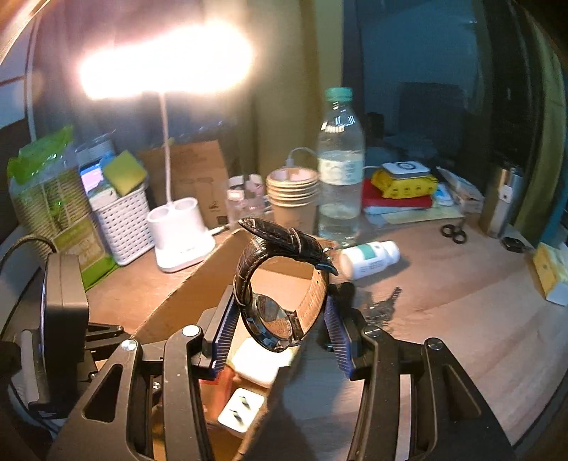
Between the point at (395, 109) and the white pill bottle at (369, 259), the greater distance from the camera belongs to the point at (395, 109).
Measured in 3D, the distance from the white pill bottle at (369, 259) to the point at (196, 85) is 0.428 m.
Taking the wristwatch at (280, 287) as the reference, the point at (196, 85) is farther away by 0.062 m.
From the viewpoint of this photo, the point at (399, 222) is 0.377 m away.
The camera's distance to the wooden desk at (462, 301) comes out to 0.209 m.
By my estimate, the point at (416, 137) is 0.516 m from the camera.
